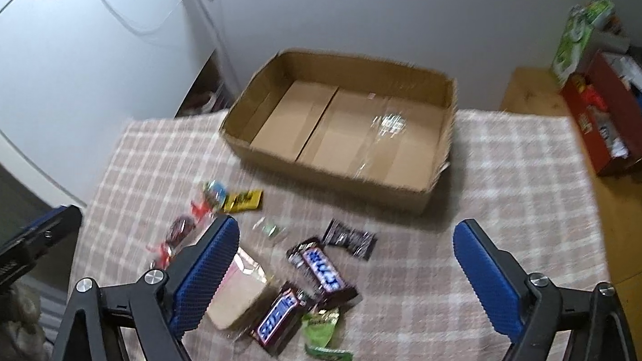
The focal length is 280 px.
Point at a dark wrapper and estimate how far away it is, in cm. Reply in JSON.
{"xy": [349, 239], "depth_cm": 27.4}
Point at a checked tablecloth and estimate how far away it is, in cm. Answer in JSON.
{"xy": [500, 173], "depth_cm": 29.8}
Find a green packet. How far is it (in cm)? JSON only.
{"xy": [322, 329], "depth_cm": 21.1}
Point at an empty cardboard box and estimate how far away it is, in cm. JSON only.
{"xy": [342, 127], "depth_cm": 36.6}
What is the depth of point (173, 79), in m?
0.63
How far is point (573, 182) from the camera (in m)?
0.27
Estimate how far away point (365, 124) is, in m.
0.36
